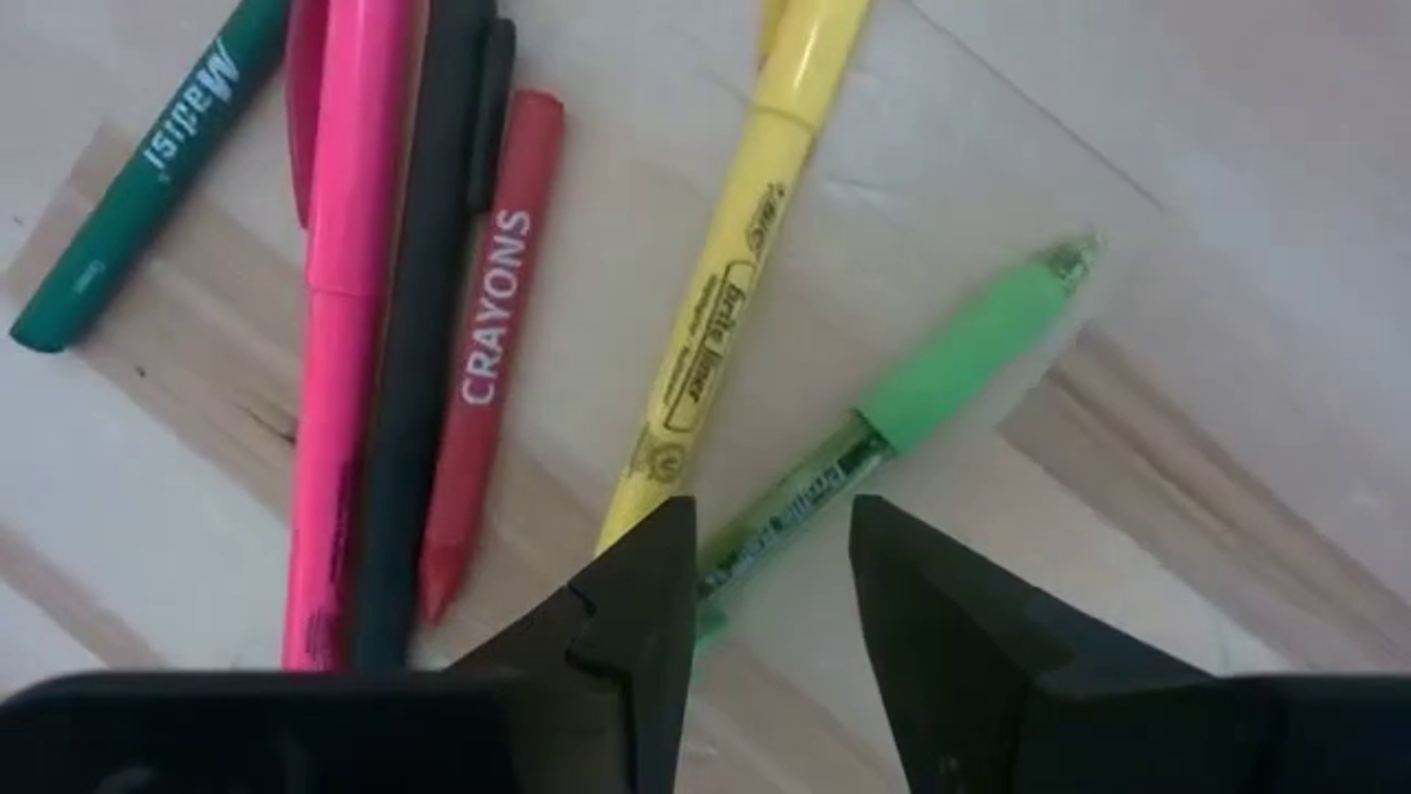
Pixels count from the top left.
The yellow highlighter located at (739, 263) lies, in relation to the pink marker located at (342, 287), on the right side of it in the image.
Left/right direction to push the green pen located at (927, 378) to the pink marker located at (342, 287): left.
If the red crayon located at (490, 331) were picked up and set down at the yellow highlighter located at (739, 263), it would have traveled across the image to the right.
